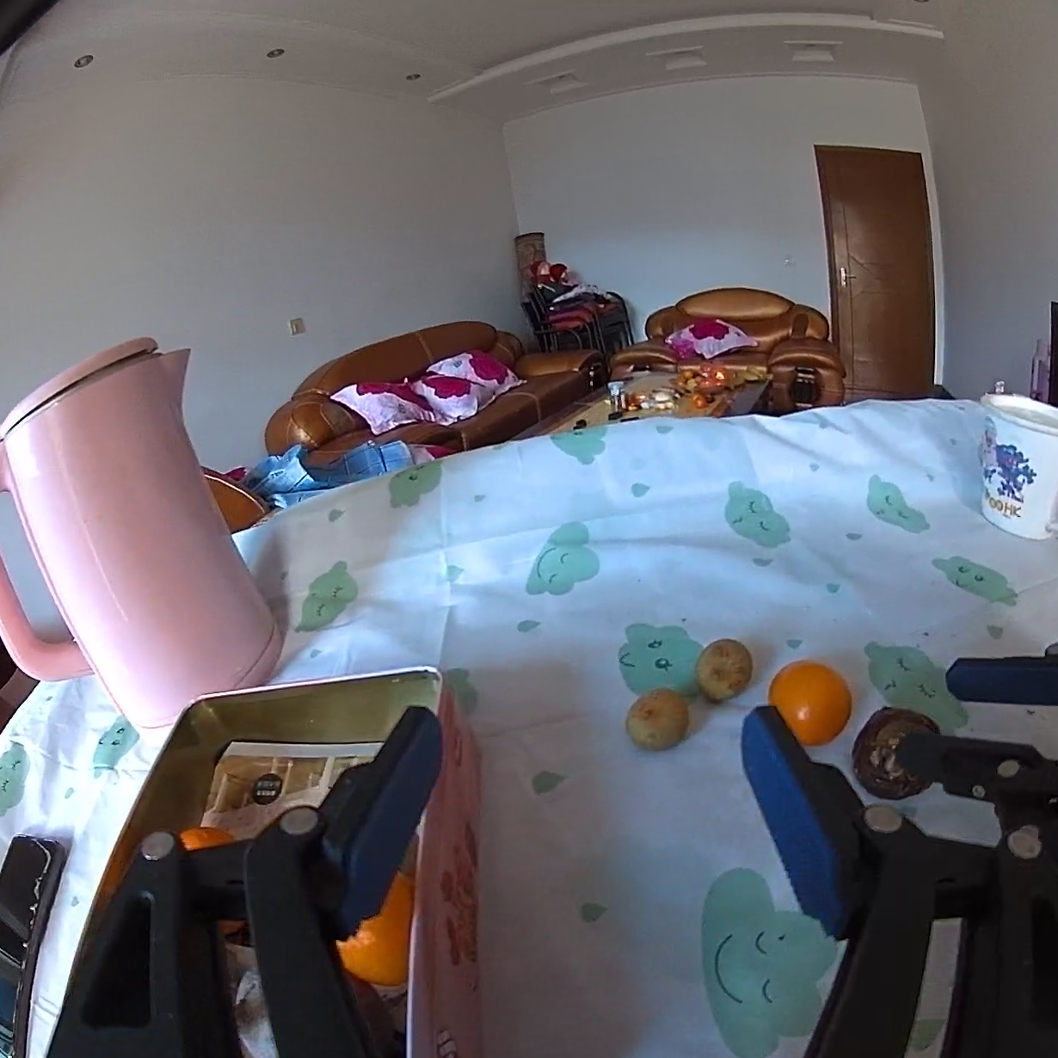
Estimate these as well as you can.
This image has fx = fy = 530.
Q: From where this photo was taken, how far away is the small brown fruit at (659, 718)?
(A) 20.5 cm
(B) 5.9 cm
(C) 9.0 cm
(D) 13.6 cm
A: (A) 20.5 cm
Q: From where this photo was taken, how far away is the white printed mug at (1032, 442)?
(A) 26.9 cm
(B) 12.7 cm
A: (A) 26.9 cm
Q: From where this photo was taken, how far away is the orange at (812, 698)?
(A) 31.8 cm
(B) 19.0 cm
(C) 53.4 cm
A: (B) 19.0 cm
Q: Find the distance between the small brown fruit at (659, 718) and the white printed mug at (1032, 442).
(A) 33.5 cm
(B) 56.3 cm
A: (A) 33.5 cm
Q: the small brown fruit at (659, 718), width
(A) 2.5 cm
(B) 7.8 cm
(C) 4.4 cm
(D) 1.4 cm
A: (A) 2.5 cm
